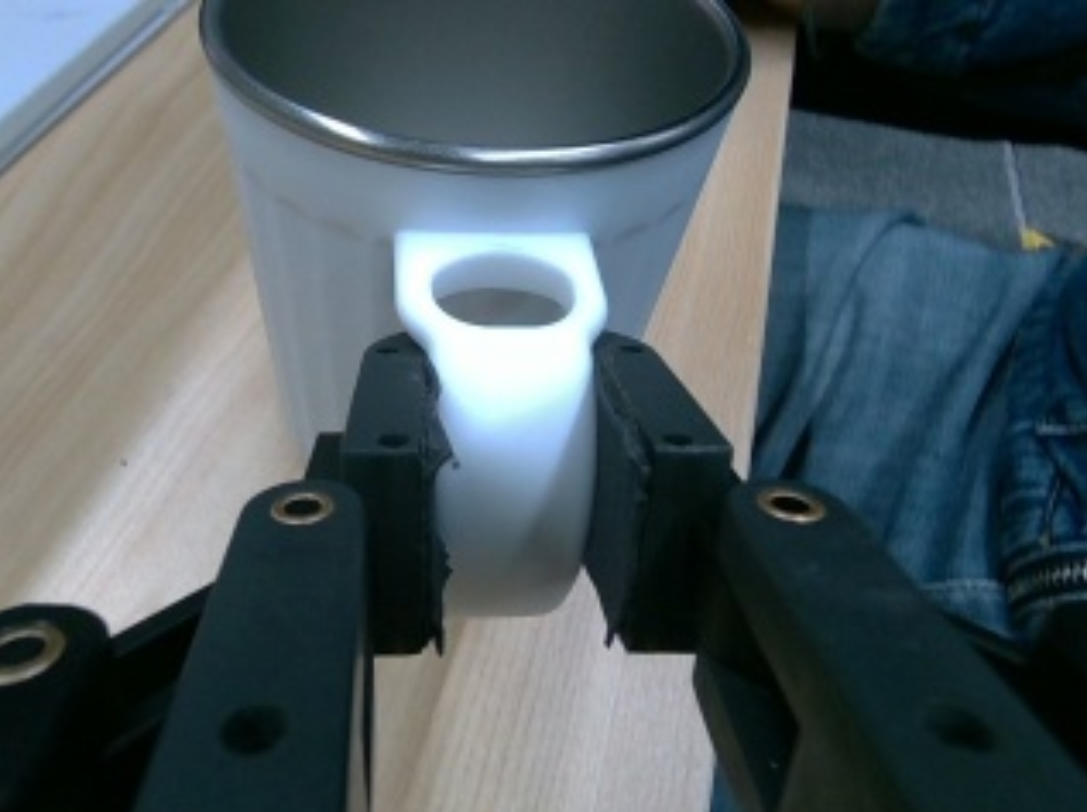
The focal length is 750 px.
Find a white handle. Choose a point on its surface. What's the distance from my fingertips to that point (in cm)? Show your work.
Where the fingertips would meet: pixel (485, 379), depth ≈ 10.8 cm
White handle: pixel (516, 364), depth ≈ 9.3 cm
Ahead = object depth - fingertip depth = 9.3 - 10.8 = -1.5 cm
Right of the fingertips ≈ 0.3 cm
Down from the fingertips ≈ -0.1 cm
Total distance = sqrt(ahead^2 + right^2 + down^2) = sqrt((-1.5)^2 + 0.3^2 + (-0.1)^2) = 1.5 cm
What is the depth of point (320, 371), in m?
0.149
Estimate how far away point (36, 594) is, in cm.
16.7
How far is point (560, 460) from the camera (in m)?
0.094
